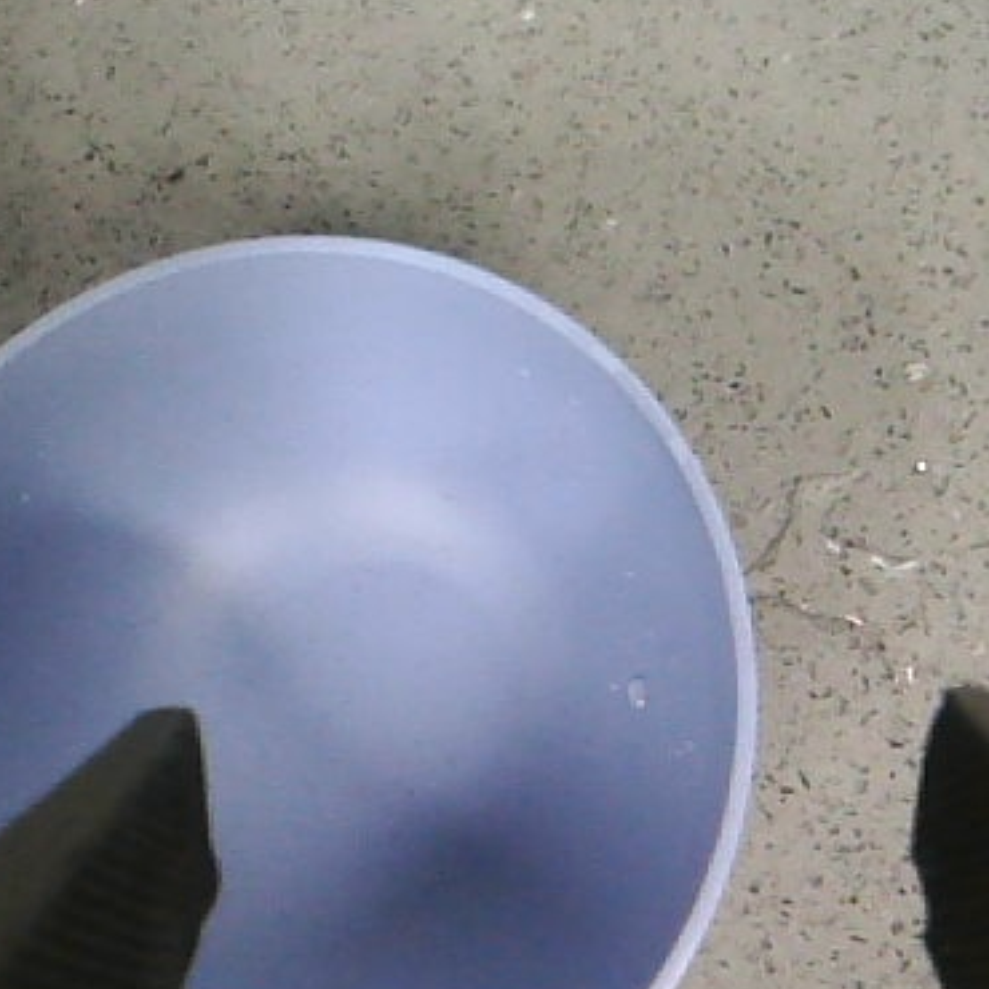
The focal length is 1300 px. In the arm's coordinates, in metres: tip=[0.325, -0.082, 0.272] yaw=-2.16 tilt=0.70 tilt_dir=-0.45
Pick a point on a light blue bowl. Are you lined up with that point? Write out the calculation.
Light blue bowl: at (324, 493)
Going straight down, the gripper lands at: (660, 837)
Offset right in the image ≈ -0.070 m
Offset up in the image ≈ 0.074 m
Image right, in the arm's axes = (cos(yaw), sin(yaw)) = (cos(-2.16), sin(-2.16)) = (-0.556, -0.831)
Image up, in the arm's axes = (-sin(yaw), cos(yaw)) = (0.831, -0.556)
Move = offset right × image right + offset up × image up = -0.070 × (-0.556, -0.831) + 0.074 × (0.831, -0.556) = (0.100, 0.017) m
New position = tip + move = (0.325, -0.082) + (0.100, 0.017) = (0.425, -0.065) m
Distance to move = √(0.100² + 0.017²) = 0.101 m
Lined up (within 0.02 m)? 0.101 ≥ 0.02, so no
